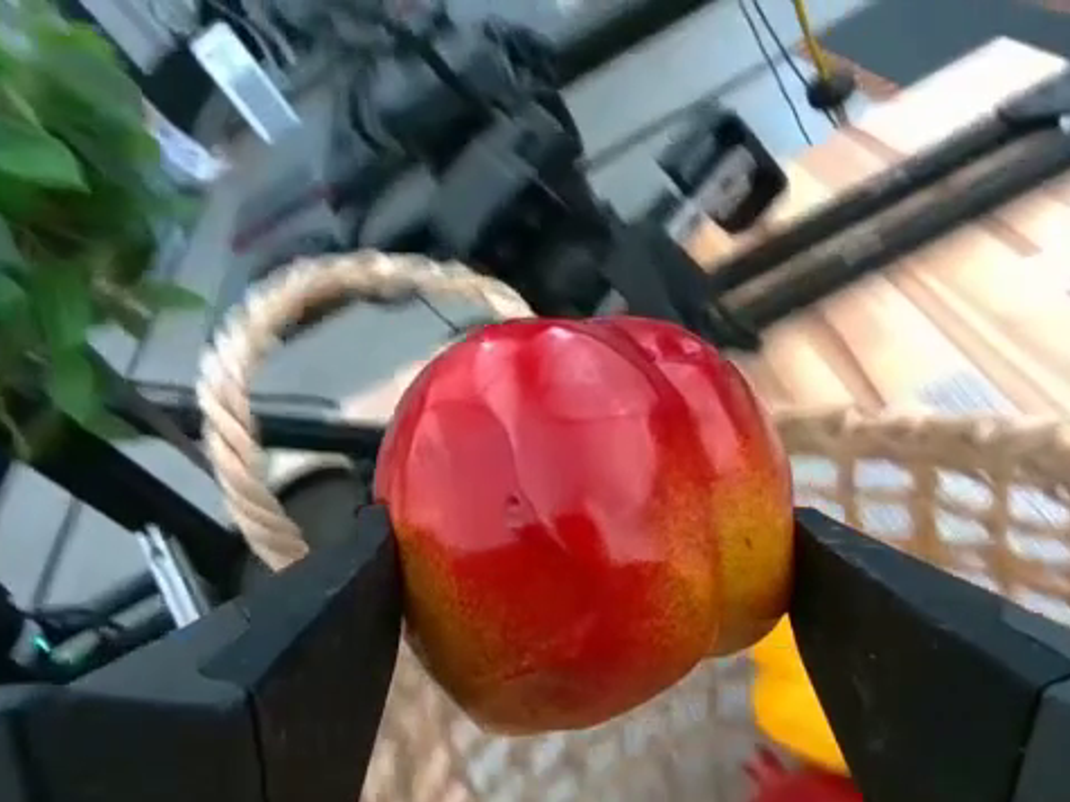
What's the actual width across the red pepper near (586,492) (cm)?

about 5.2 centimetres

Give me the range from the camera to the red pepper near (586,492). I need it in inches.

about 3.4 inches

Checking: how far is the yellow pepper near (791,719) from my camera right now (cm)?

about 27.0 centimetres

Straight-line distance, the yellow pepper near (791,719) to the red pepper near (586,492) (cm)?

about 23.1 centimetres

